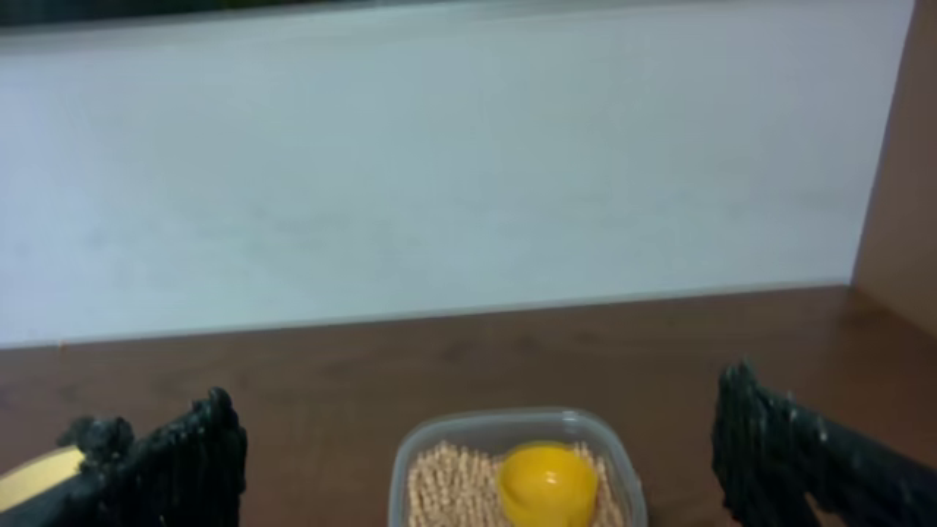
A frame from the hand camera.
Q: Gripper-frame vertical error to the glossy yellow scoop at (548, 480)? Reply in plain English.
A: The up/down move of the end effector in its own frame that lines it up with the glossy yellow scoop at (548, 480) is 0.202 meters down.
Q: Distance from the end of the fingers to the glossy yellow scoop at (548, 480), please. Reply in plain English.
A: The gap between the jaw tips and the glossy yellow scoop at (548, 480) is about 0.266 meters.
